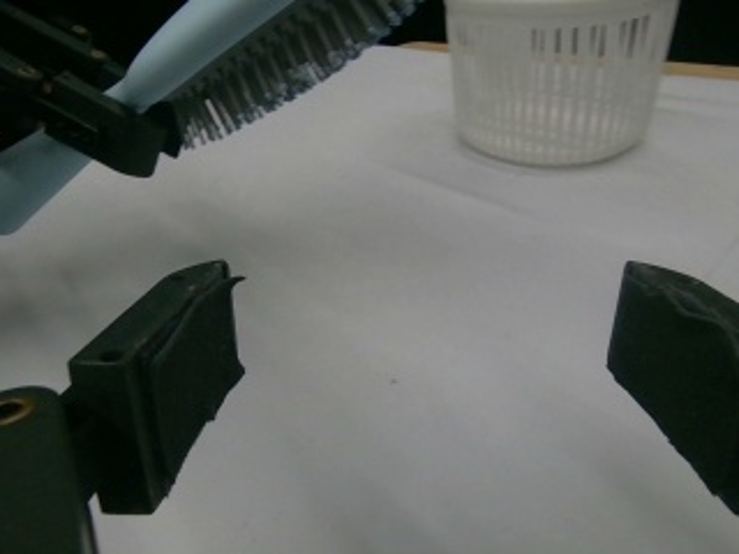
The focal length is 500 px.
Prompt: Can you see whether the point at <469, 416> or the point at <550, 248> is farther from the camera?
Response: The point at <550, 248>

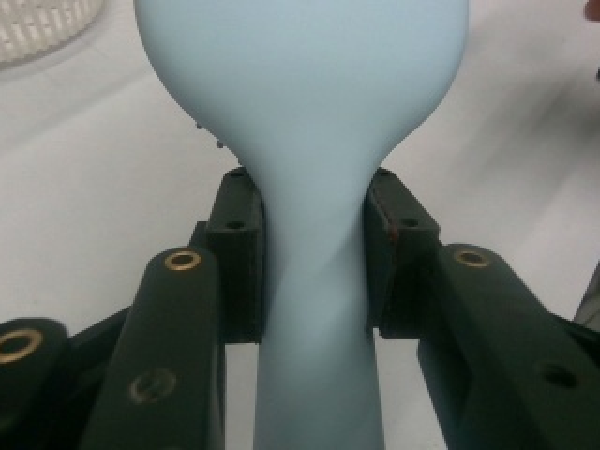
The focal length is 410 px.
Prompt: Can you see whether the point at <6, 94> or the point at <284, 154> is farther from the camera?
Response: The point at <6, 94>

